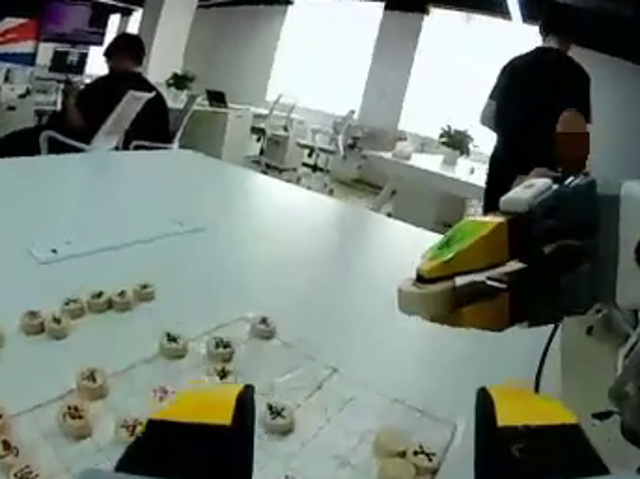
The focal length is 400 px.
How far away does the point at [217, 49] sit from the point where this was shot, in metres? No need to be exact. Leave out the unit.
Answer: 5.62
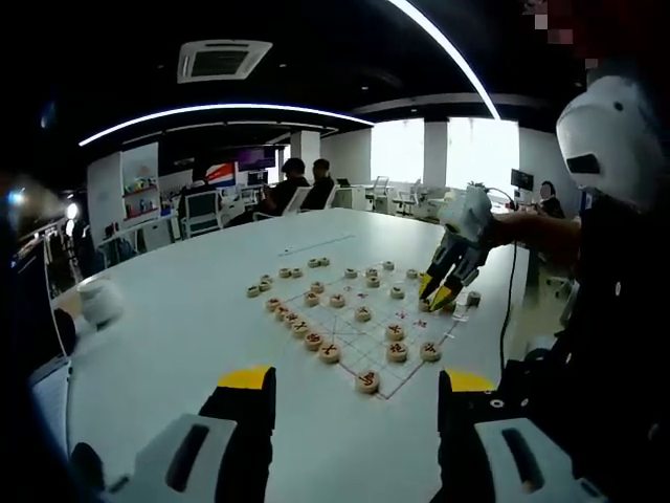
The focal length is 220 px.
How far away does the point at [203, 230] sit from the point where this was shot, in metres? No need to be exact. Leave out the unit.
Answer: 2.26
